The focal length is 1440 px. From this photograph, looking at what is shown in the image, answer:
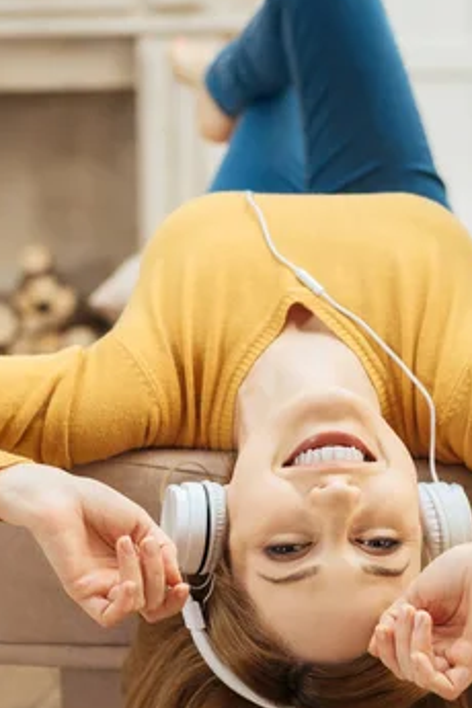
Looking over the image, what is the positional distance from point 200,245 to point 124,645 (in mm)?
453

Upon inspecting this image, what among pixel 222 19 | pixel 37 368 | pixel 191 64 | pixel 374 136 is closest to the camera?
pixel 37 368

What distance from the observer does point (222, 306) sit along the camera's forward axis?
1.44 meters

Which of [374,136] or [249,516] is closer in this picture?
[249,516]

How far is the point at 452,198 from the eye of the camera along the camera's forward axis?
13.7 feet

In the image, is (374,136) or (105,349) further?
(374,136)

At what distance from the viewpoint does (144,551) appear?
3.43 feet

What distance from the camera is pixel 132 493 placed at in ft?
4.18

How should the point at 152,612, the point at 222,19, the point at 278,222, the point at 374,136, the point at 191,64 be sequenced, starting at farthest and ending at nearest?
the point at 222,19, the point at 191,64, the point at 374,136, the point at 278,222, the point at 152,612

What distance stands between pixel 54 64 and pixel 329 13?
1901 millimetres

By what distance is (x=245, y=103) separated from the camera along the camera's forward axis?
2.22 m

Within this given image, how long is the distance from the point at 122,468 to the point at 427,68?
3023 millimetres

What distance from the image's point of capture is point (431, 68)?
4.09 m

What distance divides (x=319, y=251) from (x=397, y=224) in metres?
0.12

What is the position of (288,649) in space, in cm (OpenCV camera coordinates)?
(4, 22, 108)

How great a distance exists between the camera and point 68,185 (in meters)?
4.11

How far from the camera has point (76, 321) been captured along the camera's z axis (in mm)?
4005

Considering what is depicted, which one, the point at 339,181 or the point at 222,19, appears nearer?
the point at 339,181

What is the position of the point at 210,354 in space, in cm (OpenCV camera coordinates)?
(-2, 0, 139)

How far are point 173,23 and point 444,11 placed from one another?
35.1 inches

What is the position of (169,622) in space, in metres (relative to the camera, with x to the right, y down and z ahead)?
(-0.06, 0.22, 1.19)

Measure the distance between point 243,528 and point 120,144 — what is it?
10.2 ft

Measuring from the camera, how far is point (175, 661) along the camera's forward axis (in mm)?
1168
